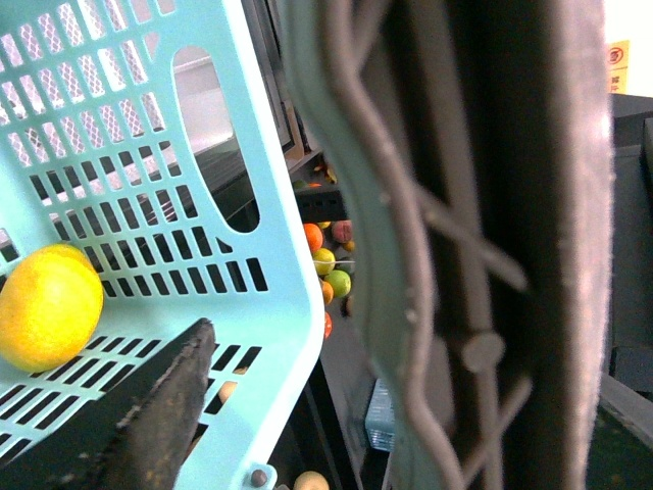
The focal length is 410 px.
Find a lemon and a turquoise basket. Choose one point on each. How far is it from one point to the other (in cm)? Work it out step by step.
Lemon: at (45, 307), depth ≈ 24.5 cm
Turquoise basket: at (142, 203), depth ≈ 26.0 cm
Gap in the image plane ≈ 8.4 cm
Depth gap = 26.0 − 24.5 = 1.5 cm
Straight-line distance = √(gap in the image plane² + depth gap²) = √(8.4² + 1.5²) = 8.5 cm
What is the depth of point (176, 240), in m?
0.270
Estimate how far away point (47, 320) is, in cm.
24.6
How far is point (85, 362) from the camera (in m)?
0.263
